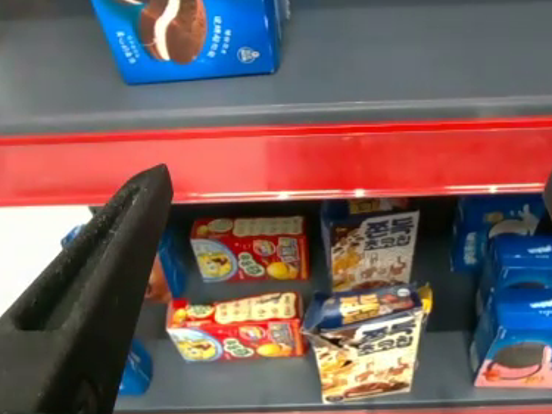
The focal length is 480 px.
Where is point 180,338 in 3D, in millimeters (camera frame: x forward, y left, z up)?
(554, 106, -147)

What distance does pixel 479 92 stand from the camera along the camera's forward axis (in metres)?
0.250

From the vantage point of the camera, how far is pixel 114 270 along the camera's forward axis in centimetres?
9.4

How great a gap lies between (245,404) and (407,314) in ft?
0.744

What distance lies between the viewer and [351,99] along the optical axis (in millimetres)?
257

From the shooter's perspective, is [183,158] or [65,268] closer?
[65,268]

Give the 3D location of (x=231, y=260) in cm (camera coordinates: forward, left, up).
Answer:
(60.0, 5.2, -6.5)

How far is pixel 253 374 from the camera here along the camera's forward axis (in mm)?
570

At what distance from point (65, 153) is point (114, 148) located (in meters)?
0.027

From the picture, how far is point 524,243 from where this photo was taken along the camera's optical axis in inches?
18.38

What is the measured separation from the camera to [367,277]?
0.571m

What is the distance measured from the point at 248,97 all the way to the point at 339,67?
0.059m

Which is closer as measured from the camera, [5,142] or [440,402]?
[5,142]

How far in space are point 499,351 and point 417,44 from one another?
0.330 m

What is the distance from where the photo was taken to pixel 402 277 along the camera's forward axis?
576mm

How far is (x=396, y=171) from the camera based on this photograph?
24.6 cm

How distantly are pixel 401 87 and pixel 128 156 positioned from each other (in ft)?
0.496

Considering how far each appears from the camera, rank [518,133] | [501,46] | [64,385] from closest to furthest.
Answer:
[64,385]
[518,133]
[501,46]

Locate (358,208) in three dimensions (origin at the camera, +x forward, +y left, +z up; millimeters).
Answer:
(510, -90, -1)

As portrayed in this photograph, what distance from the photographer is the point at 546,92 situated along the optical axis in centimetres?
24.6

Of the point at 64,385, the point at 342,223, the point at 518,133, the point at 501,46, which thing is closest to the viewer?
the point at 64,385

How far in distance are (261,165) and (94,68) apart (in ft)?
0.431

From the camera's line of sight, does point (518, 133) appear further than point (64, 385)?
Yes
